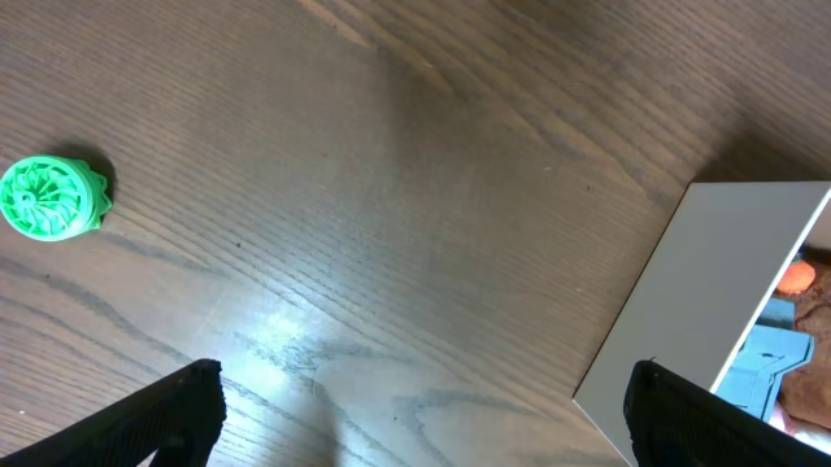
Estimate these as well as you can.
Is the round green toy at pixel column 56, row 201 on the gripper's right or left side?
left

How far to go forward till I'm level with the box at pixel column 743, row 225? (Unit: inches) Roughly is fine. Leave out the unit.
6

How far left/right must the TCP travel to sit in line with the box at pixel column 743, row 225? (Unit: inches) Roughly is fine. Leave out the unit. Use signs: + is right.
8

What's the approach distance from the fingertips to the round green toy at pixel column 56, row 201? (Unit: inches) Roughly is fine. Leave out the unit.
6

